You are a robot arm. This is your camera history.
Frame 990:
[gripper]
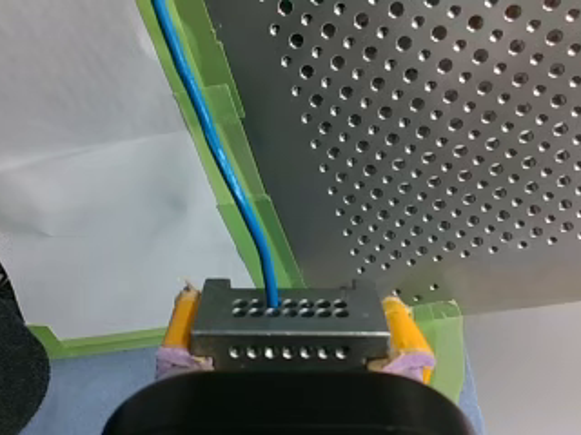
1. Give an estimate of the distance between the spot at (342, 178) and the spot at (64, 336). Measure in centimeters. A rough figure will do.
approximately 35 centimeters
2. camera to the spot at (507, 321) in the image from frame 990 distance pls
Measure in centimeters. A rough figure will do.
approximately 62 centimeters
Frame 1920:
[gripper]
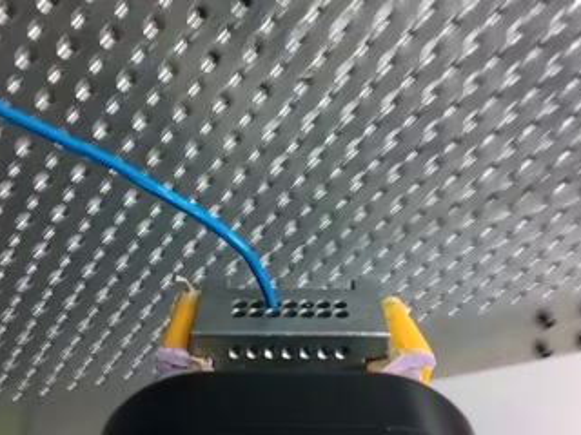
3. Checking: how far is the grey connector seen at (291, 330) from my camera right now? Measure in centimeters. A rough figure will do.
approximately 11 centimeters
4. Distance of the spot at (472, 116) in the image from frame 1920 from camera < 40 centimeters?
yes
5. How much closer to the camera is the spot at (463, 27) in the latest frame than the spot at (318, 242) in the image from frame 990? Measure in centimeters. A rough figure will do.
17 centimeters
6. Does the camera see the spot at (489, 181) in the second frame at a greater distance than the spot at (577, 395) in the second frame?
no
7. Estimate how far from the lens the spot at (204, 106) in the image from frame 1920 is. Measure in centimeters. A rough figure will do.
approximately 27 centimeters
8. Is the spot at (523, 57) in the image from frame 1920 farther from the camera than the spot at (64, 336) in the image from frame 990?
no
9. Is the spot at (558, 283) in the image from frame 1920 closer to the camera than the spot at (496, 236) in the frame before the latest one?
yes
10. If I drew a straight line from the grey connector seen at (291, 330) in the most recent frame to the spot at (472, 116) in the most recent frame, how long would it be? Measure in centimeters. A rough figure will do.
approximately 21 centimeters
